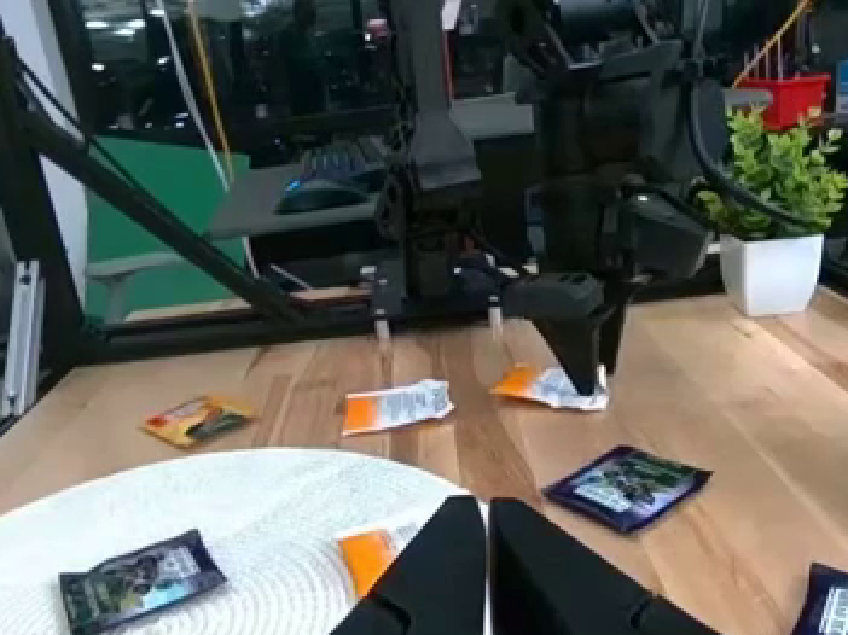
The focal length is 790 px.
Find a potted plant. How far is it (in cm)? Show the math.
Location: (774, 249)
Endpoints: (734, 305), (794, 127)
Span in the image = sqrt((794 - 734)^2 + (305 - 127)^2) = 188 px
Actual span ≈ 15.1 cm
Distance from the camera = focal length * actual span / span in the image = 790 * 15.1 / 188 = 63.5 cm
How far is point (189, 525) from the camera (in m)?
0.457
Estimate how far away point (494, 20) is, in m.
0.488
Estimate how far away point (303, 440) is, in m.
0.549
